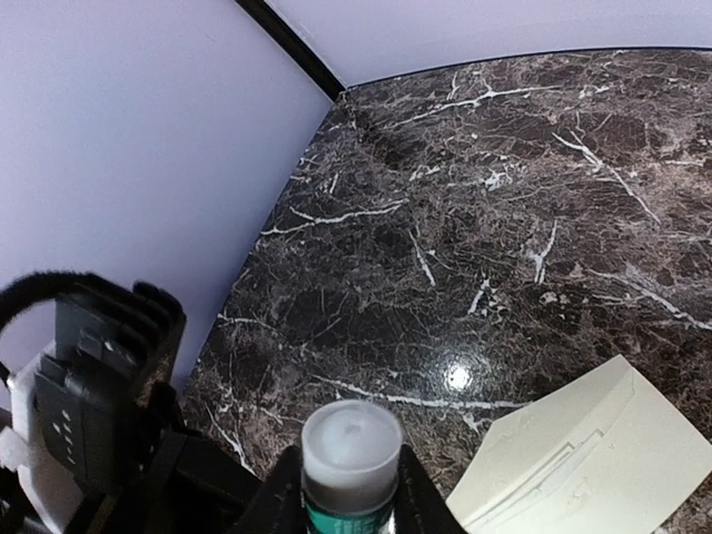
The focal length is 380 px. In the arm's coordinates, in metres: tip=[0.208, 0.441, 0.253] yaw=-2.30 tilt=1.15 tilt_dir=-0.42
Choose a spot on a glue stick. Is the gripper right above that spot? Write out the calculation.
Glue stick: pixel (352, 438)
Spot straight below the gripper: (347, 461)
Error right in the image ≈ 0.014 m
Error up in the image ≈ 0.002 m
Image right, in the arm's axes = (cos(yaw), sin(yaw)) = (cos(-2.30), sin(-2.30)) = (-0.666, -0.746)
Image up, in the arm's axes = (-sin(yaw), cos(yaw)) = (0.746, -0.666)
Move = error right * image right + error up * image up = 0.014 * (-0.666, -0.746) + 0.002 * (0.746, -0.666) = (-0.008, -0.012) m
New position = tip + move = (0.208, 0.441) + (-0.008, -0.012) = (0.200, 0.429) m
Length of the move = sqrt((-0.008)^2 + (-0.012)^2) = 0.014 m
Lined up (within 0.02 m)? 0.014 < 0.02, so yes
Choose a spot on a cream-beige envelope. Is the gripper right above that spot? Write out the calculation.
Cream-beige envelope: pixel (602, 456)
Spot straight below the gripper: (347, 461)
Error right in the image ≈ 0.069 m
Error up in the image ≈ -0.002 m
Image right, in the arm's axes = (cos(yaw), sin(yaw)) = (cos(-2.30), sin(-2.30)) = (-0.666, -0.746)
Image up, in the arm's axes = (-sin(yaw), cos(yaw)) = (0.746, -0.666)
Move = error right * image right + error up * image up = 0.069 * (-0.666, -0.746) + (-0.002) * (0.746, -0.666) = (-0.047, -0.050) m
New position = tip + move = (0.208, 0.441) + (-0.047, -0.050) = (0.161, 0.391) m
Length of the move = sqrt((-0.047)^2 + (-0.050)^2) = 0.069 m
Lined up (within 0.02 m)? 0.069 >= 0.02, so no
